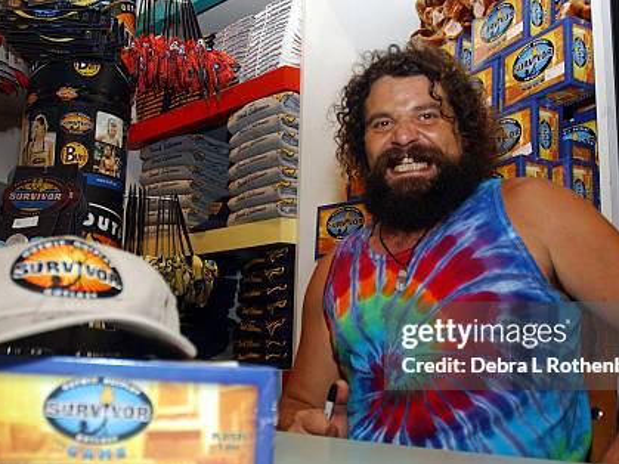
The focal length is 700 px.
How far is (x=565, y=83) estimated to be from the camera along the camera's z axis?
180 centimetres

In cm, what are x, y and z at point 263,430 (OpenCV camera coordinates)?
(-4, 16, 56)

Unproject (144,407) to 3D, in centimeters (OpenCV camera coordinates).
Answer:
(-13, 14, 55)

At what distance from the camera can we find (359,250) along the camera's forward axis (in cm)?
182

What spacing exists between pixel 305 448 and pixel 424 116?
48.7 inches

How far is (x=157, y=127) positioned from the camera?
307 centimetres

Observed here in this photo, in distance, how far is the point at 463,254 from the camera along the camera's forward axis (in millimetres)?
1594

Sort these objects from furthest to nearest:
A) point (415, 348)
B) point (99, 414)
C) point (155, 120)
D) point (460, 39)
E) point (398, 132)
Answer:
point (155, 120), point (460, 39), point (398, 132), point (415, 348), point (99, 414)

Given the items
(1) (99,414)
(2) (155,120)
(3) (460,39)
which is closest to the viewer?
(1) (99,414)

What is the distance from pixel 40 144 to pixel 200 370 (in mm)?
2098

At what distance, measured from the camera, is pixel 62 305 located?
563 millimetres

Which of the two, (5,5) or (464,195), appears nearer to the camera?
(464,195)

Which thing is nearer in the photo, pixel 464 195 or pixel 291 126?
pixel 464 195

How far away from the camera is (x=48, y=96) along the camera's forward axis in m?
2.45

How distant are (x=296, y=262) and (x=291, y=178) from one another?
1.05 feet

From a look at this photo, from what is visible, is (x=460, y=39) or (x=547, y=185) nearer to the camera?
(x=547, y=185)

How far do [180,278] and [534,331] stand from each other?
1.19 m

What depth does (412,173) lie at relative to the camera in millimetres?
1841

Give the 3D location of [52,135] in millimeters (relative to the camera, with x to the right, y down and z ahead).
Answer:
(-889, -334, 2404)

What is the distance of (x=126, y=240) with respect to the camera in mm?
2804

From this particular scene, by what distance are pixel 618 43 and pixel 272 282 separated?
1350mm

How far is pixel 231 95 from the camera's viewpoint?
9.14ft

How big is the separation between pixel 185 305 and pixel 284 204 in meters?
0.51
